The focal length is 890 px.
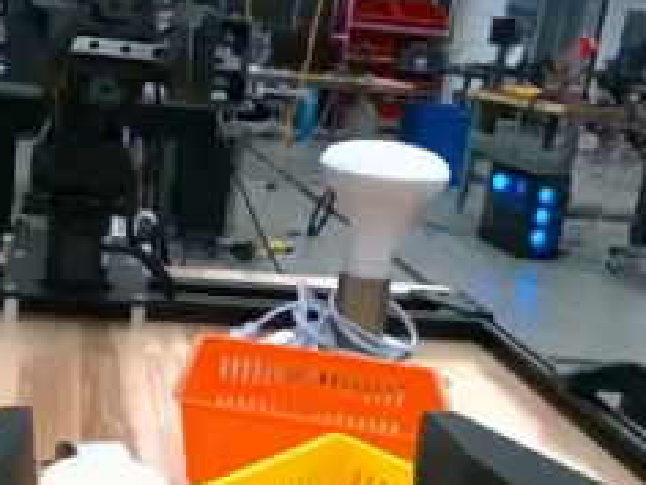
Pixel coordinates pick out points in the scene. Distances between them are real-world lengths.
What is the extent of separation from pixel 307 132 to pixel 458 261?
3.063 feet

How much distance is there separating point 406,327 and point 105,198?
0.903 ft

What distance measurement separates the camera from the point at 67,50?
493 mm

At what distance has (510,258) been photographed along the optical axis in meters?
4.380

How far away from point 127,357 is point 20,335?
8.9 cm

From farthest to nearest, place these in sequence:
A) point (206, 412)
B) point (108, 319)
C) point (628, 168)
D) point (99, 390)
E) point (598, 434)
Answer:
point (628, 168) → point (108, 319) → point (598, 434) → point (99, 390) → point (206, 412)

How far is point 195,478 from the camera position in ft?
1.628

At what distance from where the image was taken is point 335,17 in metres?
4.341

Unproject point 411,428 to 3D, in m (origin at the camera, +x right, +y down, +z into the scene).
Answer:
(0.054, 0.119, 0.580)

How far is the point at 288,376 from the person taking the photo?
583mm

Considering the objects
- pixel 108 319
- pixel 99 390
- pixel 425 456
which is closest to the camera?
pixel 425 456

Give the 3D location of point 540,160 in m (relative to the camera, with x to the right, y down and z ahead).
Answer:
(0.953, -0.362, 4.339)

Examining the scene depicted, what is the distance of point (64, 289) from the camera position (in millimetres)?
726

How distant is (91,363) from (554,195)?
376.5 cm

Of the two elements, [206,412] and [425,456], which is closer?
[425,456]

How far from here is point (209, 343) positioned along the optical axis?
56.9 centimetres

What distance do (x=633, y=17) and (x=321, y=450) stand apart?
4.756 m

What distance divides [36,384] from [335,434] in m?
0.228

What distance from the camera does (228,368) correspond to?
1.901 ft

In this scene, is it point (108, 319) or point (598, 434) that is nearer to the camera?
point (598, 434)

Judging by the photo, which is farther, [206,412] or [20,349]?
[20,349]

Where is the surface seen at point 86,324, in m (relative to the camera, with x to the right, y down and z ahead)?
(-0.195, 0.068, 0.715)

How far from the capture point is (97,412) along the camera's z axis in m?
0.564
